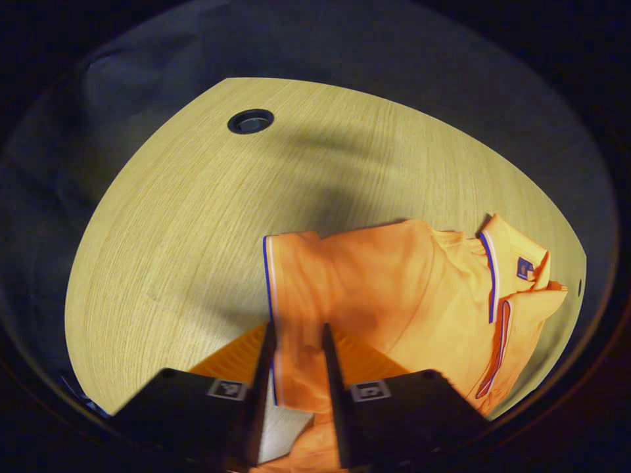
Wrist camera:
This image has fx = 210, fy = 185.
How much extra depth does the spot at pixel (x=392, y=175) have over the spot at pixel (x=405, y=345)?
48 mm
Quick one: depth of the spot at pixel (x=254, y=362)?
85 mm
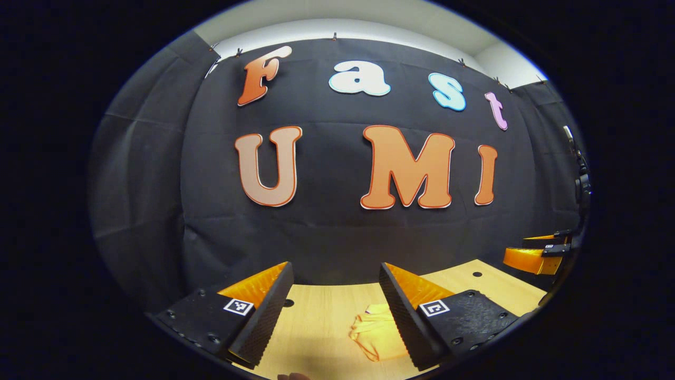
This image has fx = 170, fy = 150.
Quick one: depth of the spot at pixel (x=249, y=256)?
577 mm
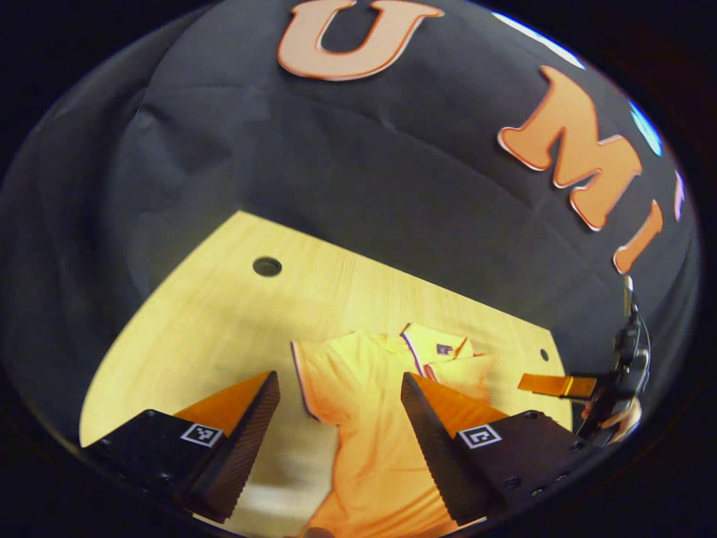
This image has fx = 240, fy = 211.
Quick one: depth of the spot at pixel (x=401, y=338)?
408 mm
